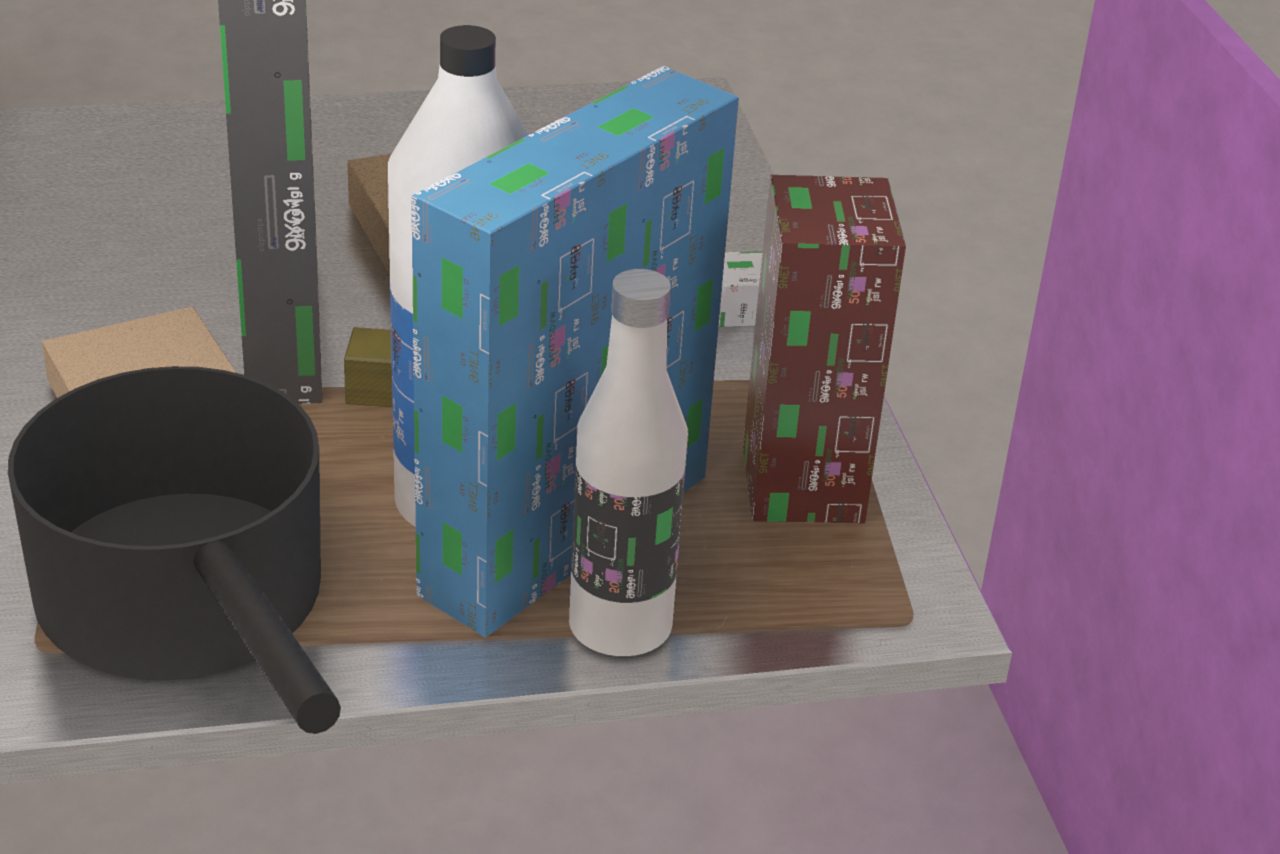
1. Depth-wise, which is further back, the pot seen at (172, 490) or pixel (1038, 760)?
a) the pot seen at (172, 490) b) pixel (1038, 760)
b
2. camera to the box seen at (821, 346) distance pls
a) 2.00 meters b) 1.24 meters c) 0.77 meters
b
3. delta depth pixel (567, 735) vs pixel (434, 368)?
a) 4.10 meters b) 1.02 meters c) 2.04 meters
b
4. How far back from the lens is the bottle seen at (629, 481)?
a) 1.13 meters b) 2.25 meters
a
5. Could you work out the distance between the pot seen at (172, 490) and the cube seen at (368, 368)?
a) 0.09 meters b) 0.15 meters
b
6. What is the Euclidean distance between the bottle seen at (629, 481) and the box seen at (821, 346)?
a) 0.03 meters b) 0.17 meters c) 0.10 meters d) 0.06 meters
b
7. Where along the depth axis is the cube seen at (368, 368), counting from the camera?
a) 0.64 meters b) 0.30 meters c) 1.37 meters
c
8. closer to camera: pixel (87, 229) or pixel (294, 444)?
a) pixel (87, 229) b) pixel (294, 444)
b
